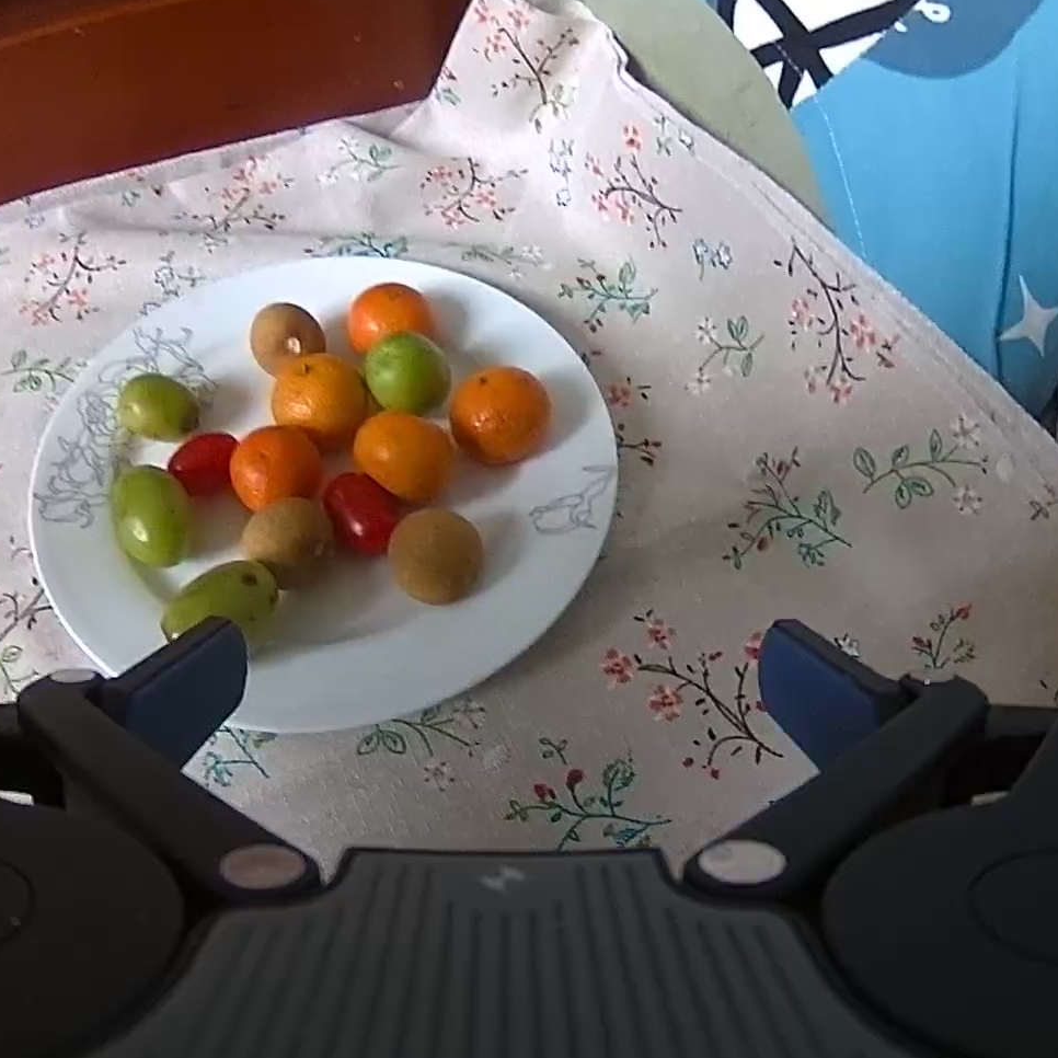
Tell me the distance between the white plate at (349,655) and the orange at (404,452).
6.4 centimeters.
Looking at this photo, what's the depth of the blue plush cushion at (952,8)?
17.1 centimeters.
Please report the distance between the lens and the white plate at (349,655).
22.9 centimeters.
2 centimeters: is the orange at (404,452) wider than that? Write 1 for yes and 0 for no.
1
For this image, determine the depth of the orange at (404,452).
25.1 centimeters.
